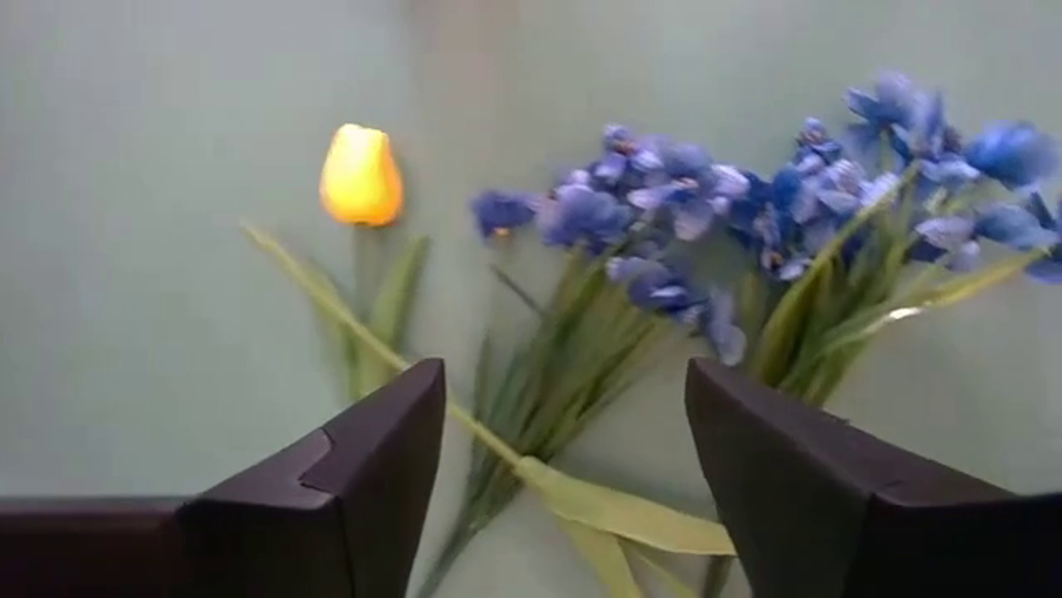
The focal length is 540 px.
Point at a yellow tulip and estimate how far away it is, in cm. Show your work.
Pixel: (359, 173)
Opposite edges: (361, 127), (361, 223)
Apparent size = 223 − 127 = 96 px
Real size ≈ 4.4 cm
Distance from the camera = focal length × real size ÷ apparent size = 540 × 4.4 ÷ 96 = 24.8 cm
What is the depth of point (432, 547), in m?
0.26
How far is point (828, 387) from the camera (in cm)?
22.1
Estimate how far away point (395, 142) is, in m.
0.28
